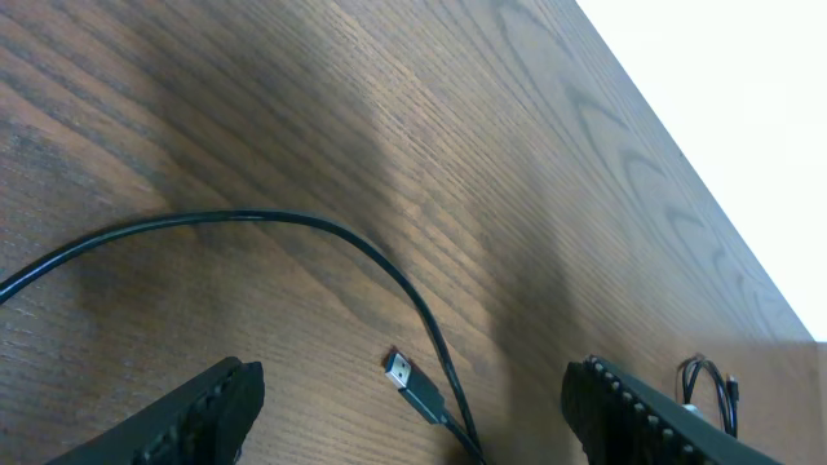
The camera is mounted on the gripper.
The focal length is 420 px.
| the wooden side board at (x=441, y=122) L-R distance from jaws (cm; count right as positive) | 1.5 |
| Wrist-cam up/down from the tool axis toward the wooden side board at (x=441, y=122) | up |
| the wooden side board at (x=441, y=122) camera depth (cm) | 25.4 |
